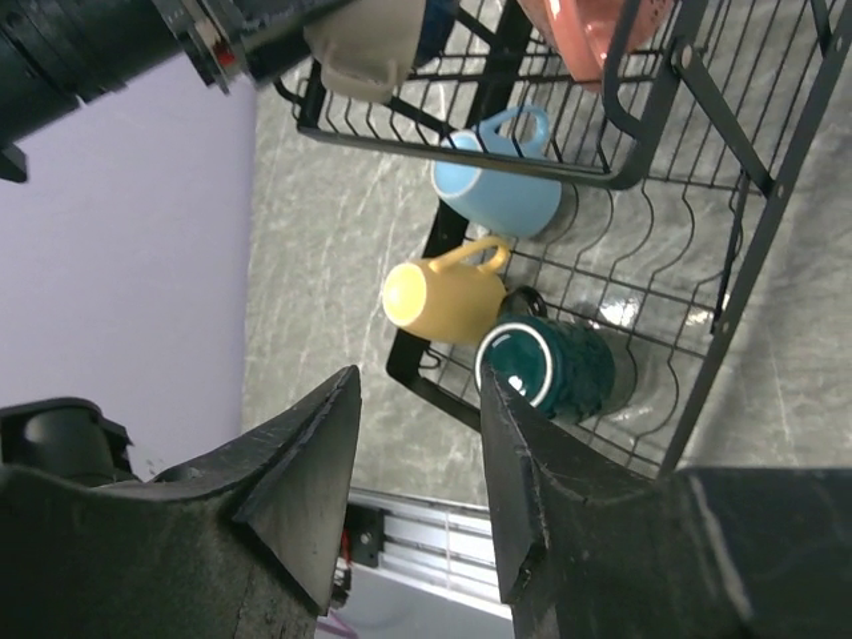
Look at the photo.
Input: Fingertips to the beige cup at (442,298): how far?
Output: 30.7 cm
Input: Lateral shift needed to align the end effector with the teal-green mug?
Output: 9.0 cm to the right
Input: Along the direction of approach, how far does the teal-green mug lie ahead of the tips?
Output: 13.4 cm
